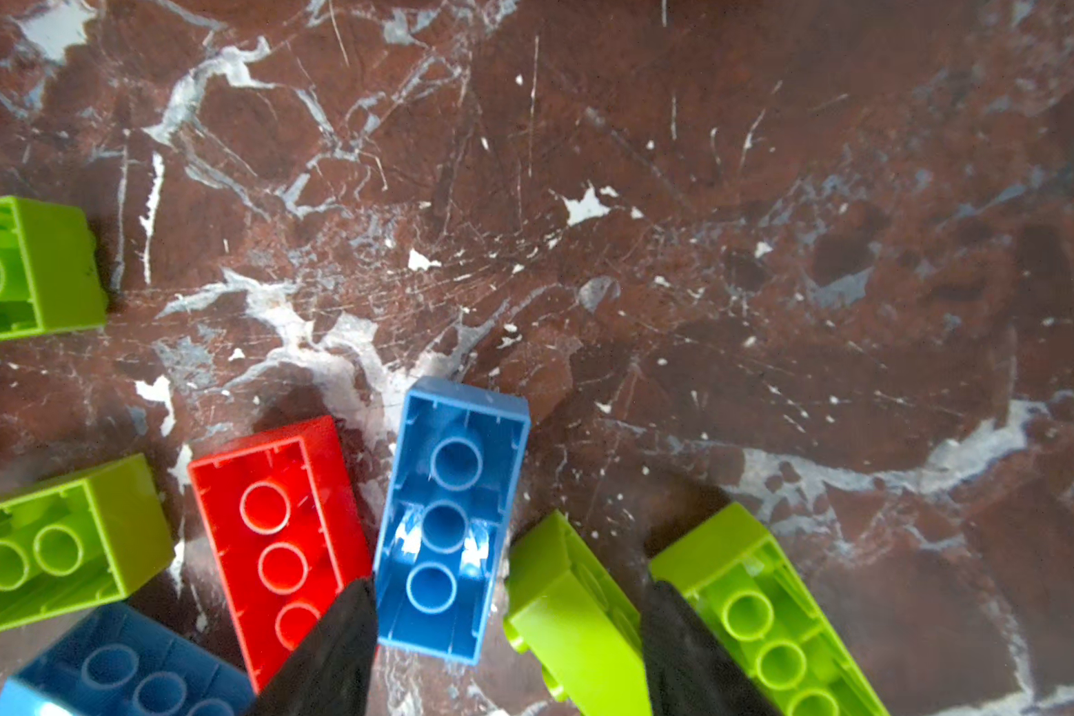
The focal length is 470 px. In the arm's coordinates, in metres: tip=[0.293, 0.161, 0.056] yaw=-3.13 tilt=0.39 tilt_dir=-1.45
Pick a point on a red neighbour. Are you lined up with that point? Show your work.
Red neighbour: pixel (274, 534)
Going straight down, the gripper lands at: (501, 540)
Gap right in the image ≈ -0.065 m
Gap up in the image ≈ -0.005 m
Image right, in the arm's axes = (cos(yaw), sin(yaw)) = (cos(-3.13), sin(-3.13)) = (-1.000, -0.012)
Image up, in the arm's axes = (-sin(yaw), cos(yaw)) = (0.012, -1.000)
Move = gap right × image right + gap up × image up = -0.065 × (-1.000, -0.012) + (-0.005) × (0.012, -1.000) = (0.065, 0.006) m
Goal = tip + move = (0.293, 0.161) + (0.065, 0.006) = (0.358, 0.167) m
Distance to move = √(0.065² + 0.006²) = 0.065 m
Lined up (within 0.02 m)? 0.065 ≥ 0.02, so no
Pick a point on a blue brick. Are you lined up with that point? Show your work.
Blue brick: pixel (453, 519)
Going straight down, the gripper lands at: (501, 540)
Gap right in the image ≈ -0.013 m
Gap up in the image ≈ 0.002 m
Image right, in the arm's axes = (cos(yaw), sin(yaw)) = (cos(-3.13), sin(-3.13)) = (-1.000, -0.012)
Image up, in the arm's axes = (-sin(yaw), cos(yaw)) = (0.012, -1.000)
Move = gap right × image right + gap up × image up = -0.013 × (-1.000, -0.012) + 0.002 × (0.012, -1.000) = (0.013, -0.002) m
Goal = tip + move = (0.293, 0.161) + (0.013, -0.002) = (0.306, 0.159) m
Distance to move = √(0.013² + (-0.002)²) = 0.013 m
Lined up (within 0.02 m)? 0.013 < 0.02, so yes
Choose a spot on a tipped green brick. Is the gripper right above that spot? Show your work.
Tipped green brick: pixel (575, 628)
Going straight down, the gripper lands at: (501, 540)
Gap right in the image ≈ 0.019 m
Gap up in the image ≈ -0.018 m
Image right, in the arm's axes = (cos(yaw), sin(yaw)) = (cos(-3.13), sin(-3.13)) = (-1.000, -0.012)
Image up, in the arm's axes = (-sin(yaw), cos(yaw)) = (0.012, -1.000)
Move = gap right × image right + gap up × image up = 0.019 × (-1.000, -0.012) + (-0.018) × (0.012, -1.000) = (-0.019, 0.018) m
Goal = tip + move = (0.293, 0.161) + (-0.019, 0.018) = (0.274, 0.179) m
Distance to move = √((-0.019)² + 0.018²) = 0.026 m
Lined up (within 0.02 m)? 0.026 ≥ 0.02, so no
